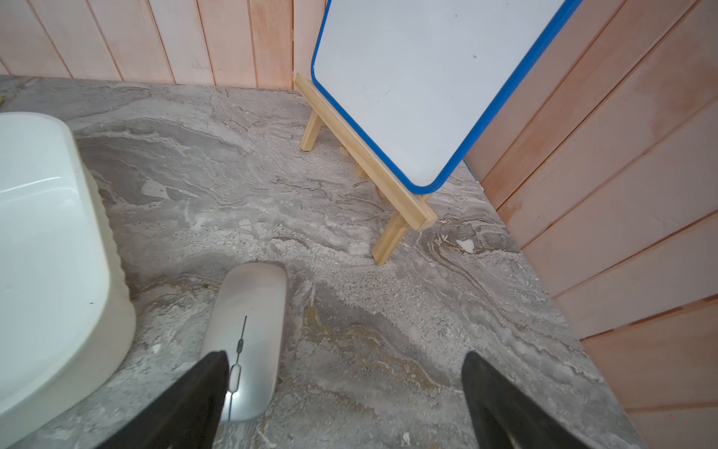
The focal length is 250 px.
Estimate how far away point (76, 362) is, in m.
0.140
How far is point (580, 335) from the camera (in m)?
0.305
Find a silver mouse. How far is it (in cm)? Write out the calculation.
Location: (249, 338)
Edge pixels: (204, 336), (281, 347)
Size in pixels = sqrt((281 - 204)^2 + (347 - 336)^2) = 78 px
Real size: about 6.0 cm
Depth = focal length * real size / size in pixels = 250 * 6.0 / 78 = 19.2 cm
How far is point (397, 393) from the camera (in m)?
0.201
